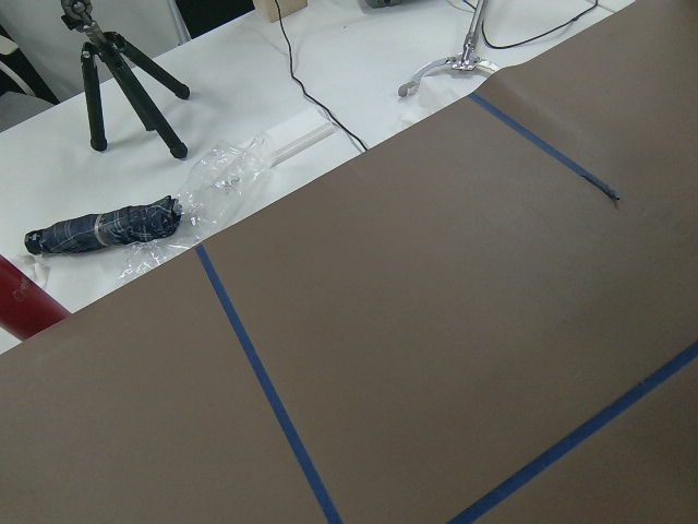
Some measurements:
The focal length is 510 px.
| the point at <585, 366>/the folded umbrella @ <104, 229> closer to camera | the point at <585, 366> |
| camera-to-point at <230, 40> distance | 106.7 centimetres |
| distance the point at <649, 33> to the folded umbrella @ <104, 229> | 81.8 centimetres |
